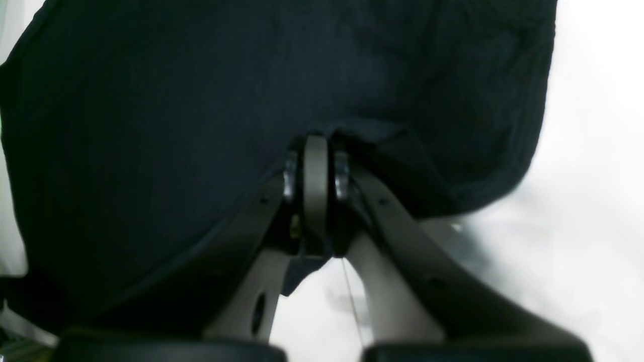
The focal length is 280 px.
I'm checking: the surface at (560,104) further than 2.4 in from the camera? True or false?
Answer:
True
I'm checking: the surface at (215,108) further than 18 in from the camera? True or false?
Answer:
False
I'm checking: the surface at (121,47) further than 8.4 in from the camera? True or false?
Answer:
True
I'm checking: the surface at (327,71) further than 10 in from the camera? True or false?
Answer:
False
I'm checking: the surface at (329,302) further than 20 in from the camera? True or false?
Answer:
False
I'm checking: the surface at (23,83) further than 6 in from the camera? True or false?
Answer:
True
